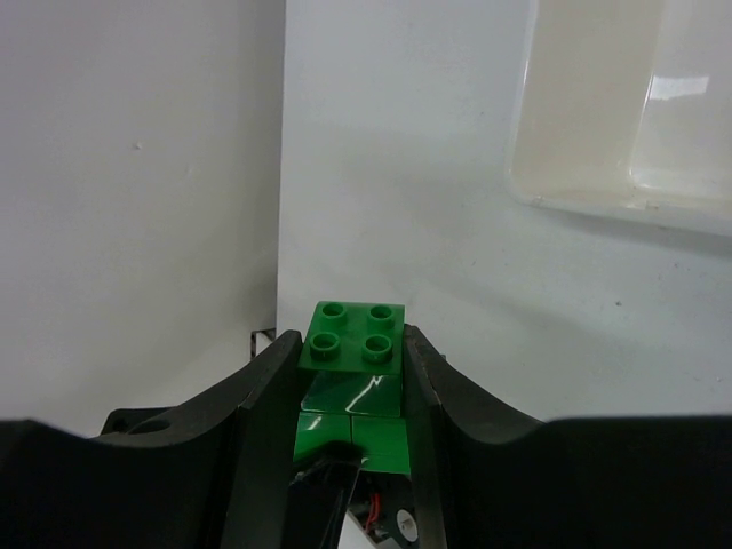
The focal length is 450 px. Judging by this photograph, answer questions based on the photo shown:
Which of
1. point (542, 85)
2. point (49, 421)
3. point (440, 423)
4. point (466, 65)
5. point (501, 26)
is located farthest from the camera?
point (49, 421)

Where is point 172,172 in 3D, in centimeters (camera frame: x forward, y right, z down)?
(59.9, -26.1, -14.1)

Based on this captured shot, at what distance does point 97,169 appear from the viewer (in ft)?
1.799

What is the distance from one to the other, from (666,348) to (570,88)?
0.146 m

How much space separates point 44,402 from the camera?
58.2 cm

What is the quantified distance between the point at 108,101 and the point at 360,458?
566mm

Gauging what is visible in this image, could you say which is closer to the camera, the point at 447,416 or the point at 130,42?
the point at 447,416

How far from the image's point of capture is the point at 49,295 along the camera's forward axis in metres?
0.555

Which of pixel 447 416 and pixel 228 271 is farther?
pixel 228 271

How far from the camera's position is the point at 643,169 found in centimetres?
24.0

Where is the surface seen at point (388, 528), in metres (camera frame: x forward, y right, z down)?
(0.462, 0.021, 0.258)

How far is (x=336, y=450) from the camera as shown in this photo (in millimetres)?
146

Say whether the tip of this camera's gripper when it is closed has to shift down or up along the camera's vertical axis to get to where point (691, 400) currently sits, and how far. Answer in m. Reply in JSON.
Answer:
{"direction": "down", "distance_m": 0.045}

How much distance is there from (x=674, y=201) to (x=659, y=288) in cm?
4.6

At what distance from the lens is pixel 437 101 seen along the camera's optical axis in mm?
360

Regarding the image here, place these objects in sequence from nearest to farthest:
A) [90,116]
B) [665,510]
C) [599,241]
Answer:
[665,510]
[599,241]
[90,116]

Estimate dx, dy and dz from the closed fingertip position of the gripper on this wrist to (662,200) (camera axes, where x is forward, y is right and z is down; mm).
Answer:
(82, 158, -59)

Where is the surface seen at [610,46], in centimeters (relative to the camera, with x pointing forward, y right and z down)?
(21.2, 11.5, -11.0)

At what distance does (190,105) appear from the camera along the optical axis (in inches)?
23.22

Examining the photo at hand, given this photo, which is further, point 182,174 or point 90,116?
point 182,174

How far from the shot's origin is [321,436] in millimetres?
143

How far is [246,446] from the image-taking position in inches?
3.07

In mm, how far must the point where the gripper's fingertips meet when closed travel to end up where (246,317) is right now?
605

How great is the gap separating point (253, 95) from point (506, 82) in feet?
1.420

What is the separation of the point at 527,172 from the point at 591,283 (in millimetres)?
103

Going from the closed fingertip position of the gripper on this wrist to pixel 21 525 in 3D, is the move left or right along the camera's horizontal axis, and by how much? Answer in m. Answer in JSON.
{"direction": "left", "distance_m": 0.021}
